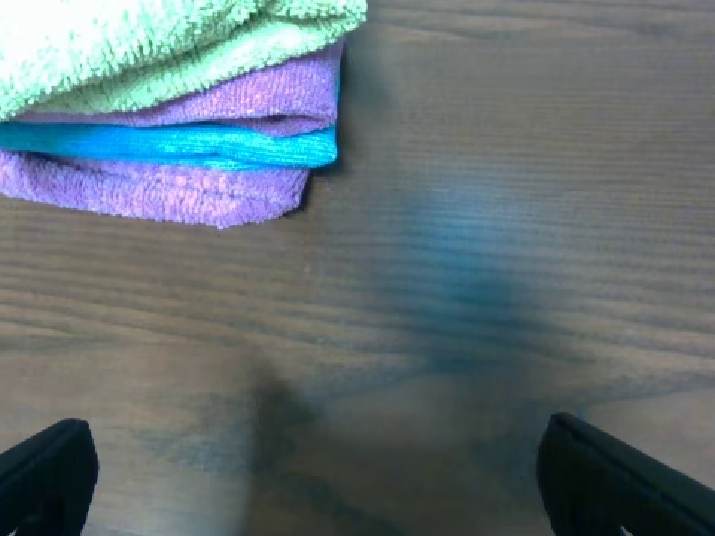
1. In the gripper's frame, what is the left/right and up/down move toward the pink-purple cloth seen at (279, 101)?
0.9 centimeters to the left and 5.0 centimeters up
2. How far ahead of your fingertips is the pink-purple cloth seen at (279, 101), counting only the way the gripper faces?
approximately 10.7 centimeters
